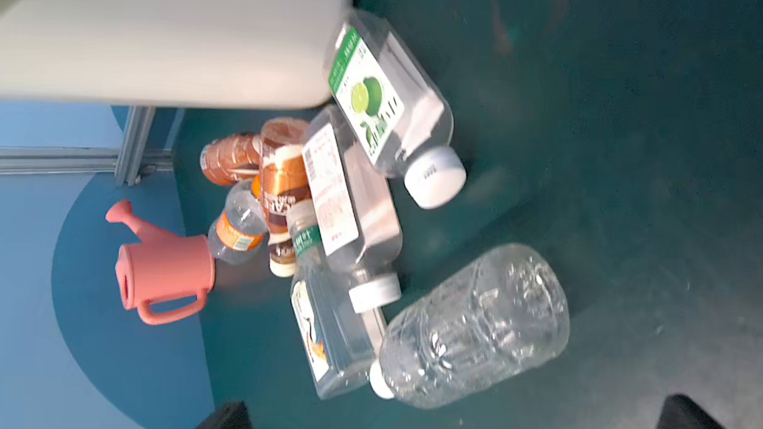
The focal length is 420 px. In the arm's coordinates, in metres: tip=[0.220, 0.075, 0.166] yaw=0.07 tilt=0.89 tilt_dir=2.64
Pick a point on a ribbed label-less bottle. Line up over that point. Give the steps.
Ribbed label-less bottle: at (475, 322)
Spot straight below the gripper: (667, 285)
Offset right in the image ≈ -0.072 m
Offset up in the image ≈ -0.020 m
Image right, in the arm's axes = (cos(yaw), sin(yaw)) = (cos(0.07), sin(0.07)) = (0.998, 0.070)
Image up, in the arm's axes = (-sin(yaw), cos(yaw)) = (-0.070, 0.998)
Move = offset right · image right + offset up · image up = -0.072 · (0.998, 0.070) + (-0.020) · (-0.070, 0.998) = (-0.070, -0.025) m
New position = tip + move = (0.220, 0.075) + (-0.070, -0.025) = (0.150, 0.050) m
Distance to move = √((-0.070)² + (-0.025)²) = 0.074 m
Lined up already (within 0.02 m)? 0.074 ≥ 0.02, so no
